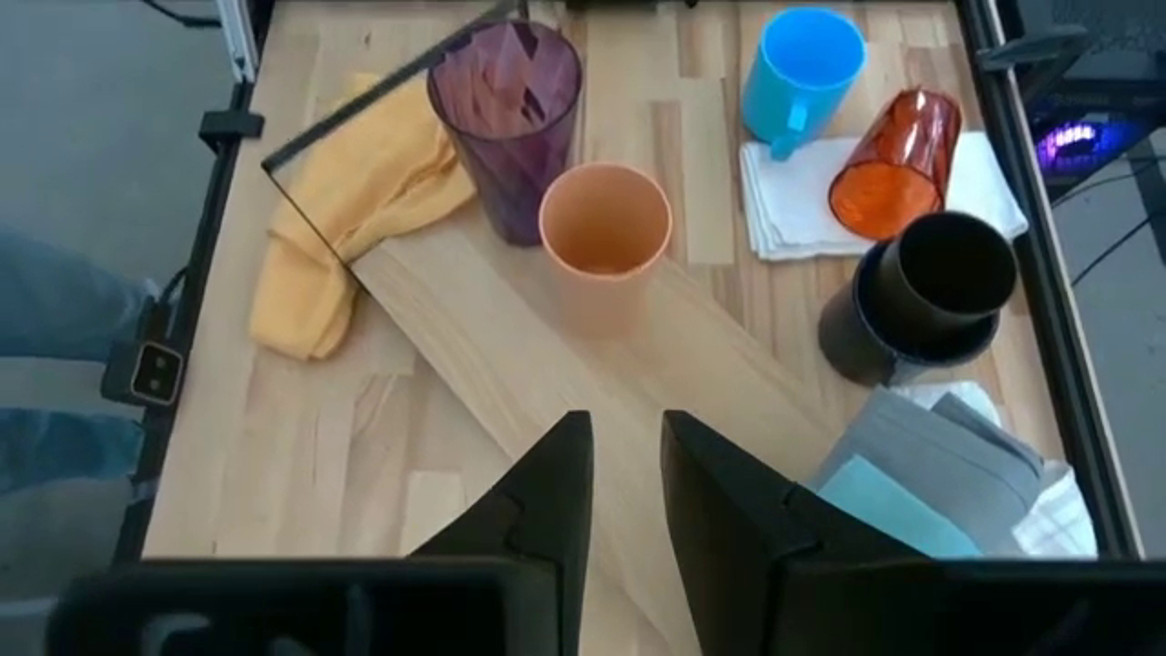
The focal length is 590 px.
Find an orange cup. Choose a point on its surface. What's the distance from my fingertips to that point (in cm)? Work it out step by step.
Where the fingertips would meet: pixel (635, 432), depth ≈ 10.9 cm
Orange cup: pixel (888, 190), depth ≈ 49.0 cm
Ahead = object depth - fingertip depth = 49.0 - 10.9 = 38.1 cm
Right of the fingertips ≈ 24.8 cm
Down from the fingertips ≈ -13.7 cm
Straight-line distance = sqrt(ahead^2 + right^2 + down^2) = sqrt(38.1^2 + 24.8^2 + (-13.7)^2) = 47.5 cm
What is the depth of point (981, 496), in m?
0.286
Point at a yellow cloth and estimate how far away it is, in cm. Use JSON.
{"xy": [383, 181], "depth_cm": 51.3}
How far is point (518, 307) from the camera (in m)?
0.468
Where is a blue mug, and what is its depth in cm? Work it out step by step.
Location: (811, 48)
Opposite edges: (756, 55), (837, 104)
Apparent span = sqrt((837 - 756)^2 + (104 - 55)^2) = 95 px
True span ≈ 8.1 cm
Depth = focal length * true span / apparent span = 590 * 8.1 / 95 = 50.3 cm
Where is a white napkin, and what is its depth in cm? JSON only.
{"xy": [795, 228], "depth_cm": 52.5}
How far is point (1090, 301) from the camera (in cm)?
140.4
